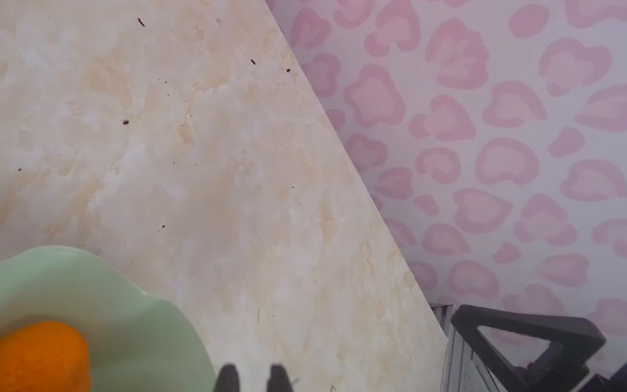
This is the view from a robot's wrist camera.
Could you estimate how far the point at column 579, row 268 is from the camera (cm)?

About 62.1 centimetres from the camera.

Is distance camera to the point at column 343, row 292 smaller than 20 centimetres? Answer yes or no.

no

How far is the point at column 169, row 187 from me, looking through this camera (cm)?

Its depth is about 31.3 centimetres.

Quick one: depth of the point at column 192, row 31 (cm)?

It's 37.8 centimetres away.

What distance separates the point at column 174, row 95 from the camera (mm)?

It's about 342 millimetres away.

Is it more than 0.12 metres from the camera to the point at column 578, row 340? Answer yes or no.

yes

